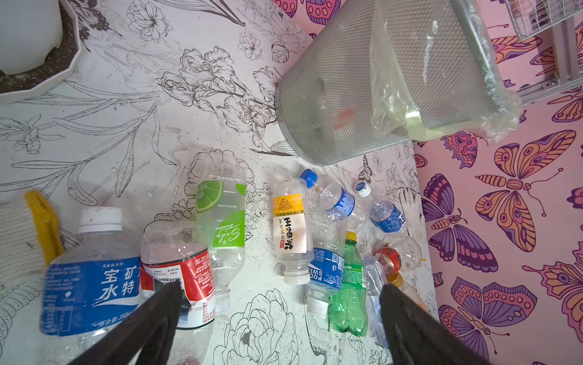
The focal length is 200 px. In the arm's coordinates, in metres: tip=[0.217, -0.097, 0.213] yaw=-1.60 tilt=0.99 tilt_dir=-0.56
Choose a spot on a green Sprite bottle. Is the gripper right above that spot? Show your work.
Green Sprite bottle: pixel (347, 311)
Where the gripper would land: (199, 275)
Offset right in the picture ≈ 0.257 m
Offset up in the picture ≈ -0.067 m
Picture right, in the arm's axes = (cos(yaw), sin(yaw)) = (cos(-1.60), sin(-1.60)) = (-0.029, -1.000)
Picture up, in the arm's axes = (-sin(yaw), cos(yaw)) = (1.000, -0.029)
Move = offset right * picture right + offset up * picture up = 0.257 * (-0.029, -1.000) + (-0.067) * (1.000, -0.029) = (-0.074, -0.255) m
Target = tip + move = (0.217, -0.097) + (-0.074, -0.255) = (0.143, -0.352) m
Length of the move = sqrt((-0.074)^2 + (-0.255)^2) = 0.266 m
Lined up (within 0.02 m)? 0.266 >= 0.02, so no
